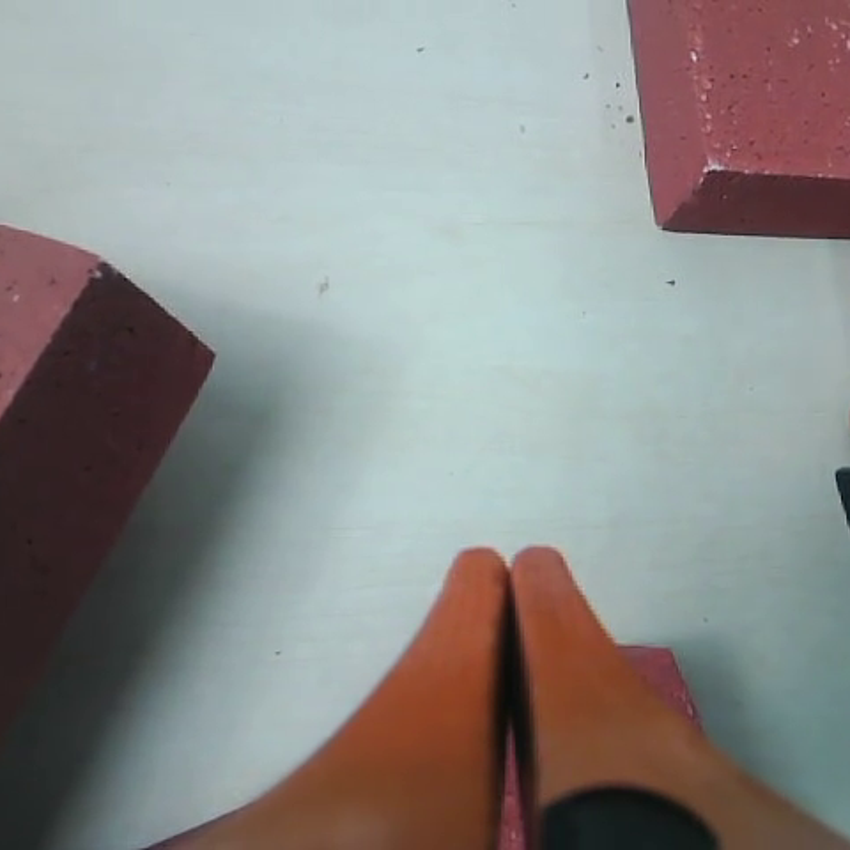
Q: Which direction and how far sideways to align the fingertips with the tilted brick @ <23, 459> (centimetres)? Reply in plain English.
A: Taken left-right from the claw, the tilted brick @ <23, 459> is located 10.4 cm to the left.
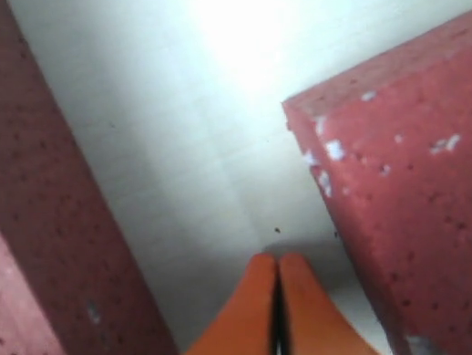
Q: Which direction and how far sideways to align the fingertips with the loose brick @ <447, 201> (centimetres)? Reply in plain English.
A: Taken left-right from the claw, the loose brick @ <447, 201> is located 3.0 cm to the right.
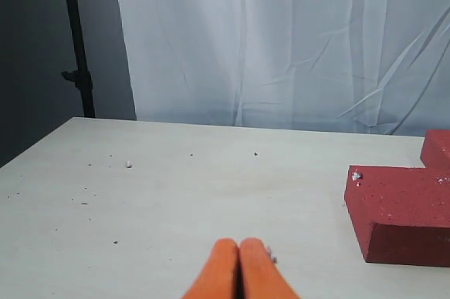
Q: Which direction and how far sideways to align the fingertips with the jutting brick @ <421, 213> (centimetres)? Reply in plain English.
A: Taken left-right from the claw, the jutting brick @ <421, 213> is located 18.7 cm to the right.
